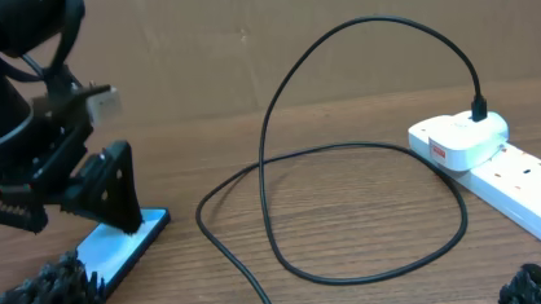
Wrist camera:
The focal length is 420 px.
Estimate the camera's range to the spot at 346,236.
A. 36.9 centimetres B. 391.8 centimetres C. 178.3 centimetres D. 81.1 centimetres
A. 36.9 centimetres
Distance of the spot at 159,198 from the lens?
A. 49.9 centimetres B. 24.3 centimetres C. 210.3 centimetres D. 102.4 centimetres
A. 49.9 centimetres
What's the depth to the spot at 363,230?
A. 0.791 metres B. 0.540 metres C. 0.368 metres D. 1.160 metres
C. 0.368 metres
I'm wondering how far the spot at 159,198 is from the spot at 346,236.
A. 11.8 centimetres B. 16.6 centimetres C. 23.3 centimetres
C. 23.3 centimetres
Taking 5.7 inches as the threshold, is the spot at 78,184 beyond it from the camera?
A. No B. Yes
B. Yes
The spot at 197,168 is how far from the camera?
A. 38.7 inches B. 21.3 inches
B. 21.3 inches
